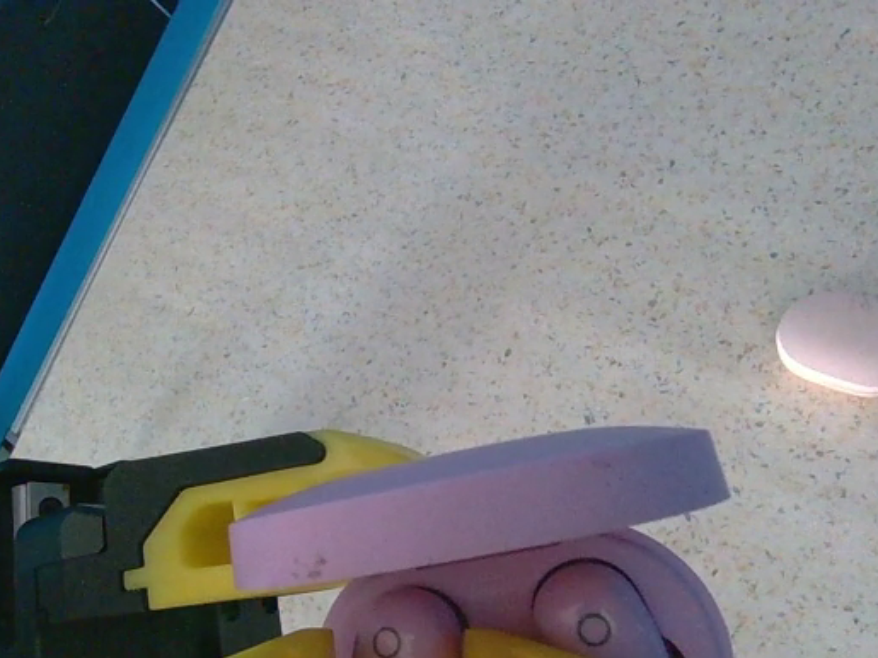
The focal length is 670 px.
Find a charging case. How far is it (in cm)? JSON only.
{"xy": [694, 640], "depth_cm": 8.9}
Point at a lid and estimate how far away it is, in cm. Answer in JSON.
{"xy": [481, 503], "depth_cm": 6.4}
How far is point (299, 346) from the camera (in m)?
0.478
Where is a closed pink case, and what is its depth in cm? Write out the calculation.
Position in the image: (853, 341)
Opposite edges: (840, 390), (865, 300)
Apparent size = sqrt((865 - 840)**2 + (390 - 300)**2) = 93 px
True size ~ 4.3 cm
Depth = focal length * true size / apparent size = 670 * 4.3 / 93 = 31.0 cm
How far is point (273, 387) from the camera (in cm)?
48.1
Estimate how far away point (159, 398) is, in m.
0.534
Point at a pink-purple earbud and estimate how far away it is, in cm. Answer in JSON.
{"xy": [391, 657], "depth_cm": 9.2}
